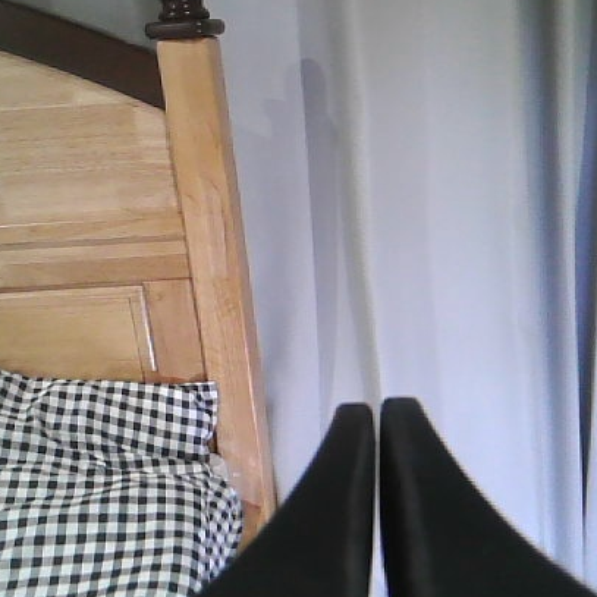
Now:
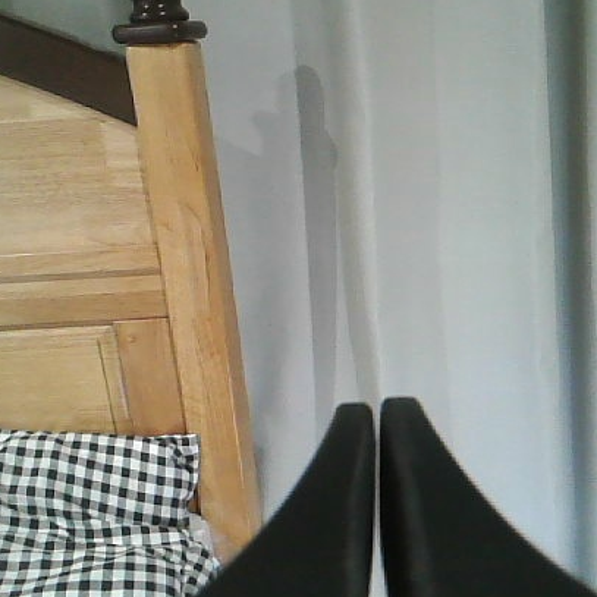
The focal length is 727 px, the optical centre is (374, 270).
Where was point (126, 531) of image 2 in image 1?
[156, 463]
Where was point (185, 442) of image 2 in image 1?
[205, 388]
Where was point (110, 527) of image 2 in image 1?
[142, 459]
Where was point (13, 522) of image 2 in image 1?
[58, 453]
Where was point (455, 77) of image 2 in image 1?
[441, 69]
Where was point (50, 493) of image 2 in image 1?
[89, 430]
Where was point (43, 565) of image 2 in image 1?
[87, 485]
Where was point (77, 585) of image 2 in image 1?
[117, 500]
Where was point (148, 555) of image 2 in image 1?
[176, 479]
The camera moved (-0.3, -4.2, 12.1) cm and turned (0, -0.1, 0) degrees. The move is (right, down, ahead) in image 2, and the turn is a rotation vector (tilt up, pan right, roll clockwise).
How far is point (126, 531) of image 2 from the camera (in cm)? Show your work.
In image 1: (156, 463)
Lens distortion: small
Without the rotation = (156, 463) rotated by (0, 0.1, 0) degrees = (157, 463)
Disparity in y = 463 − 531 = -68 px
Pixels from centre = 463 − 270 = 193 px
Depth = (focal length × move down − pixels from centre × move ahead) ÷ disparity = (727 × (-4.2) − 193 × 12.1) ÷ (-68) = (-3053.4 − 2335.3) ÷ (-68) = -5388.7 ÷ (-68) = 79.2 cm
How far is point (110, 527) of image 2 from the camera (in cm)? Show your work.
In image 1: (142, 459)
Lens distortion: small
Without the rotation = (142, 459) rotated by (0, 0.1, 0) degrees = (143, 459)
Disparity in y = 459 − 527 = -68 px
Pixels from centre = 459 − 270 = 189 px
Depth = (focal length × move down − pixels from centre × move ahead) ÷ disparity = (727 × (-4.2) − 189 × 12.1) ÷ (-68) = (-3053.4 − 2286.9) ÷ (-68) = -5340.3 ÷ (-68) = 78.5 cm
